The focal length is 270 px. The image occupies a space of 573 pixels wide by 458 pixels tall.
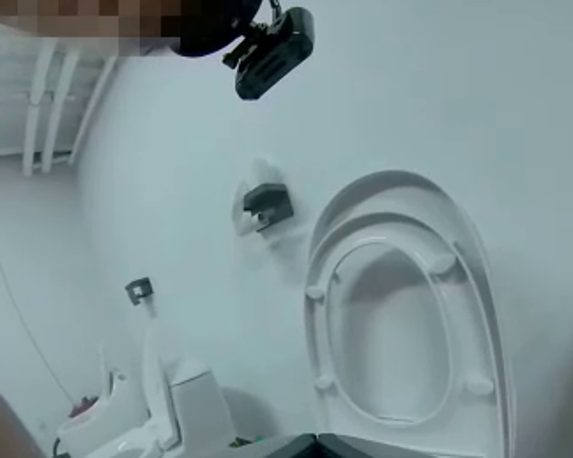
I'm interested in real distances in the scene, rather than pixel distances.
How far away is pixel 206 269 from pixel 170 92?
2.653ft

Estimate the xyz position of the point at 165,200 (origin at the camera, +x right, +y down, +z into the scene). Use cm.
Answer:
(-55.7, -14.4, 124.7)

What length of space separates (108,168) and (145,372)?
140.6 cm

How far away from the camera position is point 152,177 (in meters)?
1.316

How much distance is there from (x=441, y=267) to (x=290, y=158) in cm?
55.9

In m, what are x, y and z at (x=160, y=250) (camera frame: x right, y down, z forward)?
(-0.632, 0.086, 1.320)

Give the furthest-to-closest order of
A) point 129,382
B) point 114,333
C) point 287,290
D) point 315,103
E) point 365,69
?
point 114,333
point 129,382
point 287,290
point 315,103
point 365,69

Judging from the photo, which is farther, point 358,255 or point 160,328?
point 160,328

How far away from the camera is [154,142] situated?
1288mm

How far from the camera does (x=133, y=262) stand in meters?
1.560

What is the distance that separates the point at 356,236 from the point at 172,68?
1.225 meters

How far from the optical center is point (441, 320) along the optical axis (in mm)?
378

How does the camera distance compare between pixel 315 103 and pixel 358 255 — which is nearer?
pixel 358 255

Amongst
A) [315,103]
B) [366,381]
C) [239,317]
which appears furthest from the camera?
[239,317]

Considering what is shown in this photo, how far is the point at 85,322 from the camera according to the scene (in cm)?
196.4

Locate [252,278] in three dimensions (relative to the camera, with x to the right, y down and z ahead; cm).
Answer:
(-12.1, 16.6, 92.0)

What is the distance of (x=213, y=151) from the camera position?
100.7cm

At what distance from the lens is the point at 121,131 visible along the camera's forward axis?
5.123ft

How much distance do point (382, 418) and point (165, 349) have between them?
1.403m

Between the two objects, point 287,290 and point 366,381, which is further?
point 287,290

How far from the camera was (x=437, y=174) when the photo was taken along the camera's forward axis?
1.783ft

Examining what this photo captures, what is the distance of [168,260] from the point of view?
1275mm

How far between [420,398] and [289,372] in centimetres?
56.1
